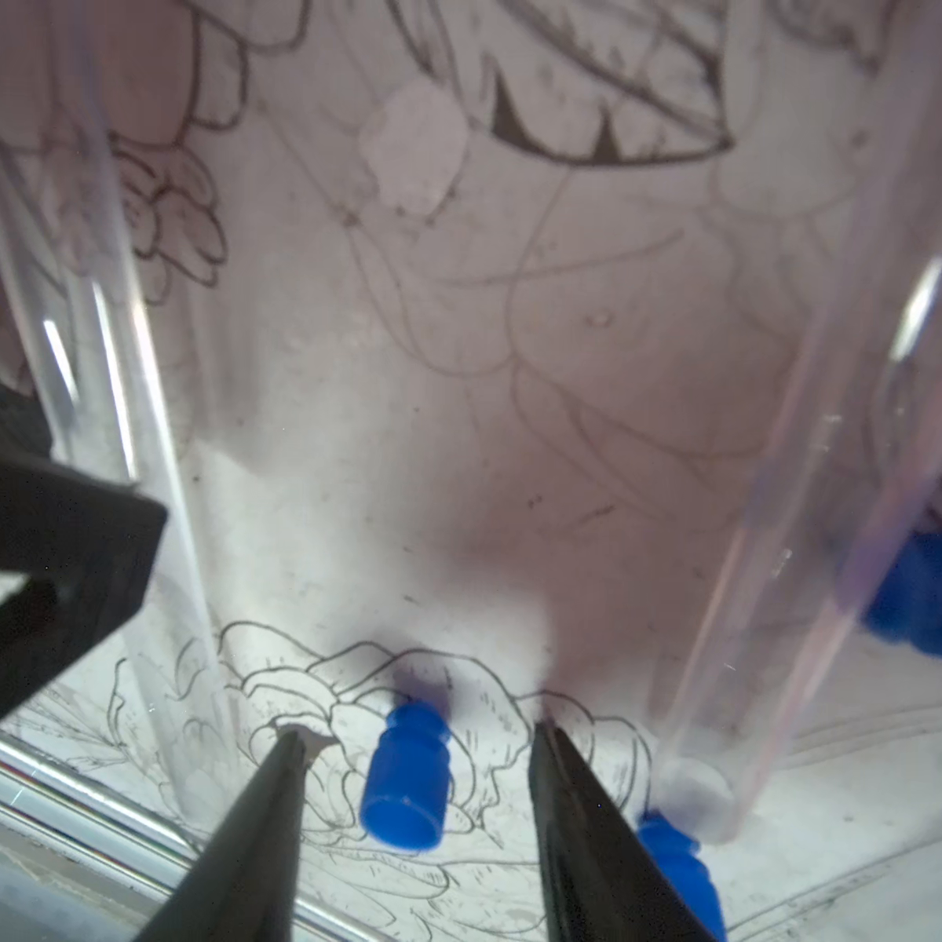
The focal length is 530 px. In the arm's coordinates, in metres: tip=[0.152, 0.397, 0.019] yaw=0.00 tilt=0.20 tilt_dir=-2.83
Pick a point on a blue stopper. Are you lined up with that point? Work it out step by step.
Blue stopper: pixel (404, 799)
Spot straight below the gripper: (423, 763)
Offset right in the image ~ -0.001 m
Offset up in the image ~ 0.001 m
Image right, in the arm's axes = (cos(yaw), sin(yaw)) = (cos(0.00), sin(0.00)) = (1.000, 0.000)
Image up, in the arm's axes = (-sin(yaw), cos(yaw)) = (0.000, 1.000)
Move = offset right * image right + offset up * image up = -0.001 * (1.000, 0.000) + 0.001 * (0.000, 1.000) = (-0.001, 0.001) m
Goal = tip + move = (0.152, 0.397) + (-0.001, 0.001) = (0.151, 0.398) m
Length of the move = sqrt((-0.001)**2 + 0.001**2) = 0.001 m
Lined up (within 0.02 m)? 0.001 < 0.02, so yes
